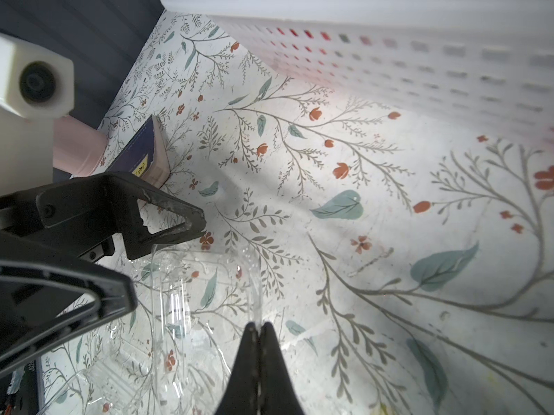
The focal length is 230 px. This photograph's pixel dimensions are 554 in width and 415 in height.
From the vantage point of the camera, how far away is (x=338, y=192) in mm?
162

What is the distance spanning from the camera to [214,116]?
0.867 feet

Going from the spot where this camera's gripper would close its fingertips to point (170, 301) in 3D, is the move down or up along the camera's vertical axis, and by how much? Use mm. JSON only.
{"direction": "down", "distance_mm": 30}

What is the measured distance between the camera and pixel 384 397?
0.118m

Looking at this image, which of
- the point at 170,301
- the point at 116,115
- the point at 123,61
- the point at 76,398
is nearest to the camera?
the point at 170,301

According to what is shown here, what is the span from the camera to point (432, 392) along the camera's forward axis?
0.111 m

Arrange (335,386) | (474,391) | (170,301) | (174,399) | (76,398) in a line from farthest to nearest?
(76,398)
(170,301)
(174,399)
(335,386)
(474,391)

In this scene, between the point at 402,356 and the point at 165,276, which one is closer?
the point at 402,356

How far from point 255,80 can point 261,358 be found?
0.242m

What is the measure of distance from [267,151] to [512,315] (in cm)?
17.2

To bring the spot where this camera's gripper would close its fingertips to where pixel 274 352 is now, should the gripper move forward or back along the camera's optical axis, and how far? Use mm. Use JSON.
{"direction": "back", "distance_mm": 18}

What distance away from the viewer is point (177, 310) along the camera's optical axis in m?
0.199

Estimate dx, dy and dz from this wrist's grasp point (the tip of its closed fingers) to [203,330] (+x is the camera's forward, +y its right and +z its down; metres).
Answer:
(0.084, -0.052, 0.041)

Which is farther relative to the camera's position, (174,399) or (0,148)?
(174,399)

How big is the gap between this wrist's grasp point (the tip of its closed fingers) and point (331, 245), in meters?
0.075

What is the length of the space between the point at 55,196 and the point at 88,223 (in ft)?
0.088

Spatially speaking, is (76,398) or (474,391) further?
(76,398)

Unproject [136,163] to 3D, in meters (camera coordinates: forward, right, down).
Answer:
(0.295, -0.186, -0.055)

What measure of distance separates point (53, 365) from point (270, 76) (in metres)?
0.414

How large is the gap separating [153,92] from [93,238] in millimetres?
315

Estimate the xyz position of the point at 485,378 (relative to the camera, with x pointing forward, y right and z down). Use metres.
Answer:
(0.105, 0.087, 0.067)

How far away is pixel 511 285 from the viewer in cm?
11.0

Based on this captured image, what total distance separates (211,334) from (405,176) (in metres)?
0.170

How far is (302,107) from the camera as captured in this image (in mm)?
202

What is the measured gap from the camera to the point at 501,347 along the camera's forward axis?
0.346ft

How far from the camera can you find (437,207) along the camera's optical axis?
132mm

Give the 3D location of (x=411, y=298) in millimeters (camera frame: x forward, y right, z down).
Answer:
(125, 68, 44)
